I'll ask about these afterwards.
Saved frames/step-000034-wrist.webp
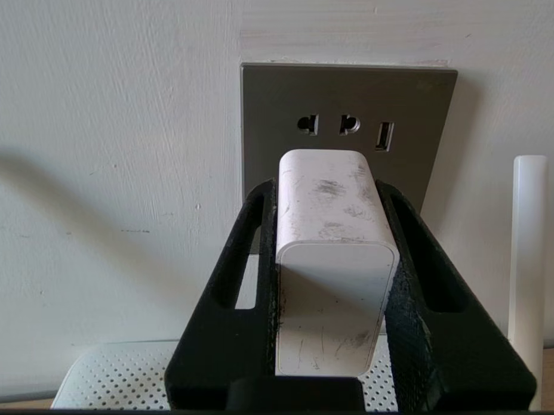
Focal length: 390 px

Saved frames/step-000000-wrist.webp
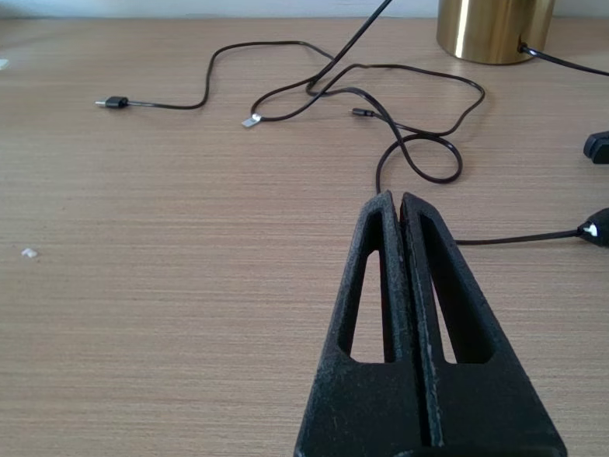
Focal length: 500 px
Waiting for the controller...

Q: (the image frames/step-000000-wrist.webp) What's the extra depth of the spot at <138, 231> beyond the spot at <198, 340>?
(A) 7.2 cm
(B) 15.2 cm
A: A
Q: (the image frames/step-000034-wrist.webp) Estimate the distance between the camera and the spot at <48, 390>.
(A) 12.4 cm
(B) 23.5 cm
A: B
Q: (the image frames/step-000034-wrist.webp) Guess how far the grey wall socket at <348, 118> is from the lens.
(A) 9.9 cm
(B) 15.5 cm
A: B
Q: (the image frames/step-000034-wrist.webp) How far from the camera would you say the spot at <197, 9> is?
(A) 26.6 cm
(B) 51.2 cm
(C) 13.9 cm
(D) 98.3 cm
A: C
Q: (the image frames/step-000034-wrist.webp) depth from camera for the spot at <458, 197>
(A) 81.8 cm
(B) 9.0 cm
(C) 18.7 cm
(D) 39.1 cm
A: C
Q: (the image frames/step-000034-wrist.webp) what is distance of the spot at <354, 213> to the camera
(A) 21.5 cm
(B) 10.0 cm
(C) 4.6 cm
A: B
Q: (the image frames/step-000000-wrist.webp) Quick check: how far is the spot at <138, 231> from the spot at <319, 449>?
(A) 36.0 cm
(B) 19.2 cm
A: A
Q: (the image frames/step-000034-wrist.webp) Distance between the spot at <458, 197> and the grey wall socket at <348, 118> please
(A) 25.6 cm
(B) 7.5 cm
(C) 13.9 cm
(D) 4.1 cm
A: B
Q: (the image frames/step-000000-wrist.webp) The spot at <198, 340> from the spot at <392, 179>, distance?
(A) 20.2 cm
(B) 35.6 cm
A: A
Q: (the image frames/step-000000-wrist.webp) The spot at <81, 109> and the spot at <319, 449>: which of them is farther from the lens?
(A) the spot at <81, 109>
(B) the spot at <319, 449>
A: A
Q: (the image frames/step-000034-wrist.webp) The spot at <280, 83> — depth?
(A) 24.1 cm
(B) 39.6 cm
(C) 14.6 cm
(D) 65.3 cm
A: C
